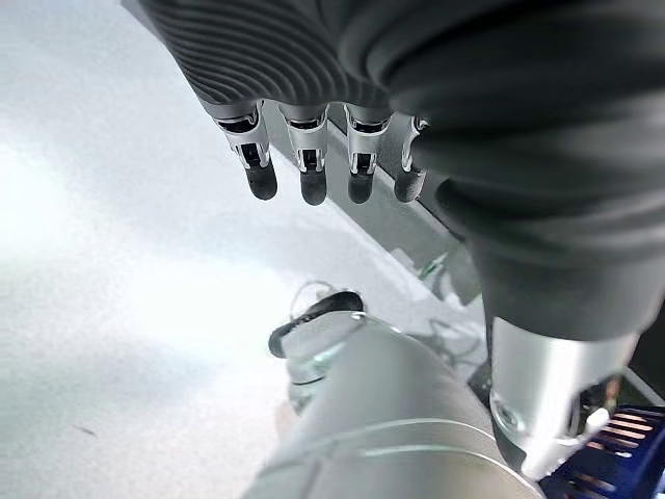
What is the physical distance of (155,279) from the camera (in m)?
0.62

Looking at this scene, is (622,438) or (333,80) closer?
(333,80)

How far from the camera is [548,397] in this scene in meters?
0.08

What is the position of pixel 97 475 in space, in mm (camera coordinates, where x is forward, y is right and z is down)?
(564, -416, 355)

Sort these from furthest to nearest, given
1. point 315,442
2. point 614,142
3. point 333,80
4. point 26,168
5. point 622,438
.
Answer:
point 26,168 → point 622,438 → point 315,442 → point 333,80 → point 614,142

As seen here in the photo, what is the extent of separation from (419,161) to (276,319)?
605 mm

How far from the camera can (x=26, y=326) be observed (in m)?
0.58

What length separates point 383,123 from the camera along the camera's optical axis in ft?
0.47

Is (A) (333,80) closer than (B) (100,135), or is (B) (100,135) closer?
(A) (333,80)

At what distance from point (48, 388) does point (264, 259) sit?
1.410 feet

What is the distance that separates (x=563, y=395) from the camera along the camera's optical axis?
8.1 centimetres

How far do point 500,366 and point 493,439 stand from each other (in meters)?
0.10

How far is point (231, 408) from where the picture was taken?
0.61m

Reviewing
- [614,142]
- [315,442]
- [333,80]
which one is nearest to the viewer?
[614,142]

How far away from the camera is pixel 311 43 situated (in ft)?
0.20

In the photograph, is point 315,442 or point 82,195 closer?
point 315,442

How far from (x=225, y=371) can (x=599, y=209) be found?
0.65 meters

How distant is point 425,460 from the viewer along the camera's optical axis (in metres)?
0.14

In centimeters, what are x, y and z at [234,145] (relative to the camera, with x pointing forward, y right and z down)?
(14.5, -4.6, -5.5)

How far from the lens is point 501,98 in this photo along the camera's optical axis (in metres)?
0.05

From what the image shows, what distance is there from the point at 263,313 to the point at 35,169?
0.51 meters

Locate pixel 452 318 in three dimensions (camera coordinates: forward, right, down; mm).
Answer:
(690, 239, 104)

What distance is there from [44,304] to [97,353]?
130mm
